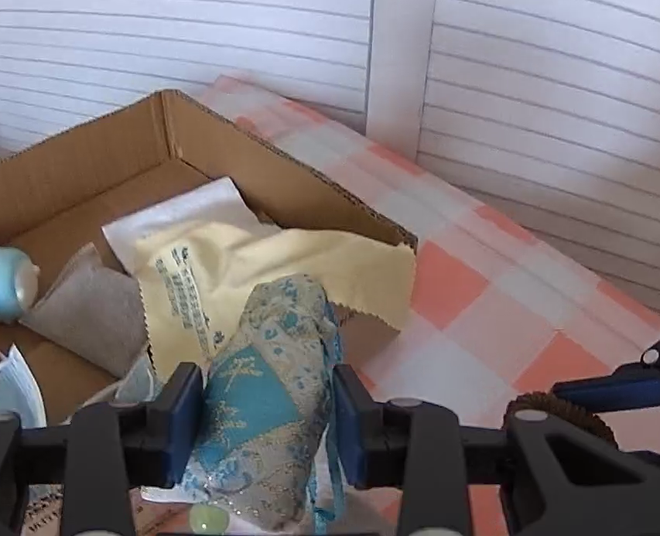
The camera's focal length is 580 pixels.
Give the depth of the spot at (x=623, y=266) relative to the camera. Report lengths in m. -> About 0.506 m from the camera.
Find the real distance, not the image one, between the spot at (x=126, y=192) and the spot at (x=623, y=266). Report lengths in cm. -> About 44.9 cm apart.
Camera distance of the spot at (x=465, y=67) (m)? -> Looks like 0.444 m.
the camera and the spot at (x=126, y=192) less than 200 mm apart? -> no
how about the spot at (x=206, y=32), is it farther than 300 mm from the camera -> yes
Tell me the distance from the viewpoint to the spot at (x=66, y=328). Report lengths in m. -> The camera is 0.298 m from the spot at (x=66, y=328).
